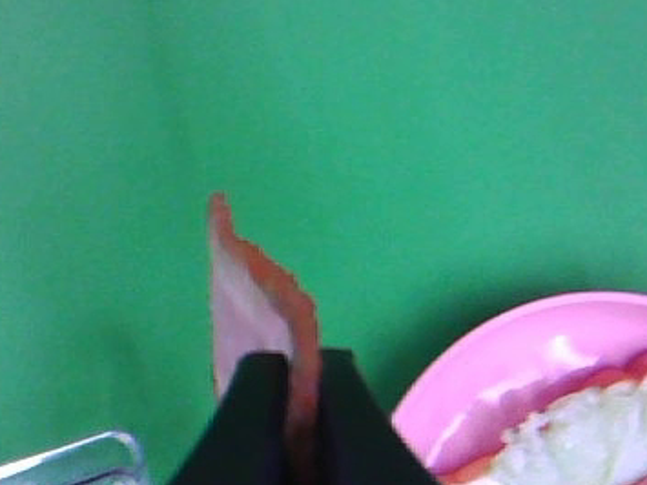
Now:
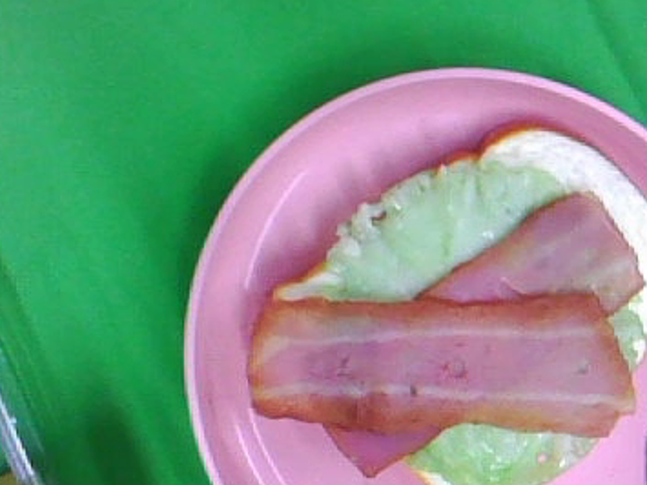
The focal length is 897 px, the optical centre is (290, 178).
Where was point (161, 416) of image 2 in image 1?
out of view
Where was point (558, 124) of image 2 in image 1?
out of view
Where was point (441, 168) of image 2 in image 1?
[606, 389]
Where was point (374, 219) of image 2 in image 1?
[540, 430]
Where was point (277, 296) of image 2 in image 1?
out of view
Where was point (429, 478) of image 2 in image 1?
out of view
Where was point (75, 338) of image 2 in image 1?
out of view
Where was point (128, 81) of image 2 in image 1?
[304, 255]
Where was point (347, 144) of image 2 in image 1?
[511, 349]
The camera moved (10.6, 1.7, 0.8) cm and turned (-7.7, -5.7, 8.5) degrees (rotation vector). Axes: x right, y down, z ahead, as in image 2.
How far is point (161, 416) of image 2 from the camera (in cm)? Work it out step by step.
Same point in image 1: out of view, so can't triangulate
Depth by eye ≈ 34.5 cm
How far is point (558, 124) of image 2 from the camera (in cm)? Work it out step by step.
Same point in image 1: out of view, so can't triangulate
Depth by eye ≈ 34.0 cm
